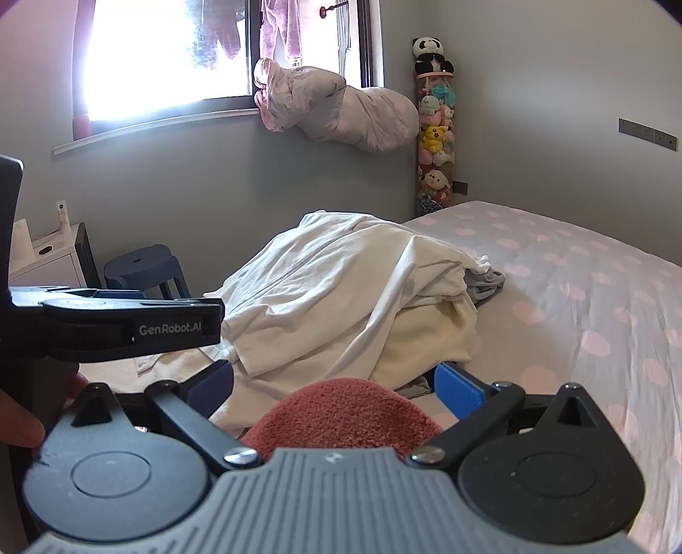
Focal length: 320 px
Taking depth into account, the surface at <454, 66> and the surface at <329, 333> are 220.5 cm apart.
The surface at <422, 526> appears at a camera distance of 3.7 cm.
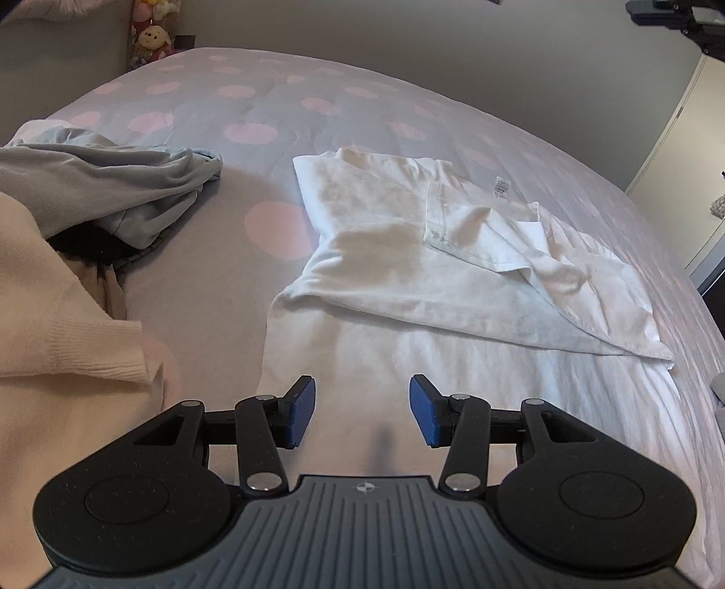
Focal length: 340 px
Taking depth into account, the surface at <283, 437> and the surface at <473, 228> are 31.9 cm apart.
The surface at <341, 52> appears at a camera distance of 133.2 cm.
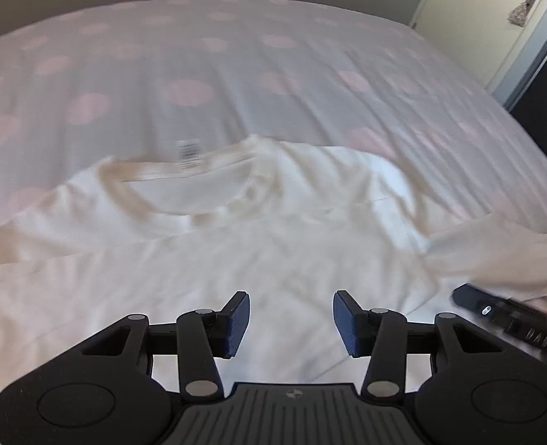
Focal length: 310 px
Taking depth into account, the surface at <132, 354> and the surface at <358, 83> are 55.3 cm apart.
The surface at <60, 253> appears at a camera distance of 22.8 cm.
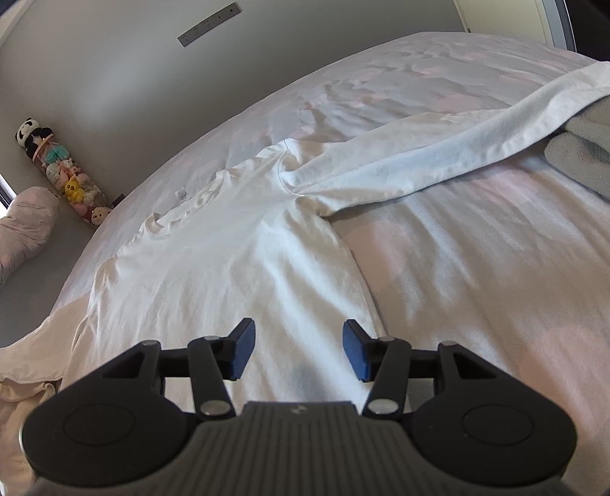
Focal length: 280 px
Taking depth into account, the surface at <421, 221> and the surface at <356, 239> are 5.7 cm apart.
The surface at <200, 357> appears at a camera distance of 7.7 cm.
